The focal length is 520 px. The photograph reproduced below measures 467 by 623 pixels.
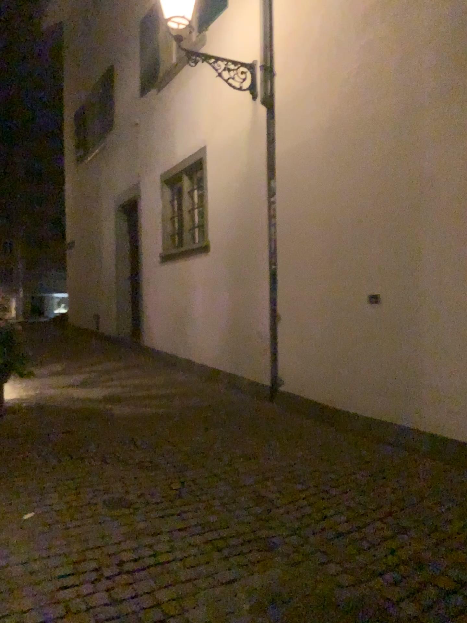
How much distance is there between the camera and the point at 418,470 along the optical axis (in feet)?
12.1

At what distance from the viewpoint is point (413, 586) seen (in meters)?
2.45

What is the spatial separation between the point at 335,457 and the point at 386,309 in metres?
1.30

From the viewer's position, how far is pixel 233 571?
2543 millimetres

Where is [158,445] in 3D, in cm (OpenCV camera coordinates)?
(-63, 119, 441)

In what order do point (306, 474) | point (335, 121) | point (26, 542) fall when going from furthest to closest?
point (335, 121) > point (306, 474) > point (26, 542)

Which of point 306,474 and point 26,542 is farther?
point 306,474

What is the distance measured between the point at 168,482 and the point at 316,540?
46.8 inches

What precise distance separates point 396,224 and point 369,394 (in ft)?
4.87

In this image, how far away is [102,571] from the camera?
2508 millimetres

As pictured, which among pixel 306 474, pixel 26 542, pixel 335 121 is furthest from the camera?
pixel 335 121

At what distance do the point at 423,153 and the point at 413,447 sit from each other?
2.29 meters

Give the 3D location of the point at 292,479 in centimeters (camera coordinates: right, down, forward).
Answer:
(42, 123, 366)

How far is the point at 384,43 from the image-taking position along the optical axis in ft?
14.3

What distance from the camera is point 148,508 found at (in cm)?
320

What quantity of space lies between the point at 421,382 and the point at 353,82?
2.69 metres

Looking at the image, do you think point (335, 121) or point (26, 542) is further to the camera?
point (335, 121)

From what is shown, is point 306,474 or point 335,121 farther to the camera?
point 335,121

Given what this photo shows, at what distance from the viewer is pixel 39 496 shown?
10.9ft

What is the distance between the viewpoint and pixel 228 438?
457cm

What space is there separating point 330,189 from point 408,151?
36.5 inches

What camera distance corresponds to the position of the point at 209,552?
2711 mm

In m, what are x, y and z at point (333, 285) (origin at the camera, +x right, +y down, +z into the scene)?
(0.95, -0.19, 4.94)
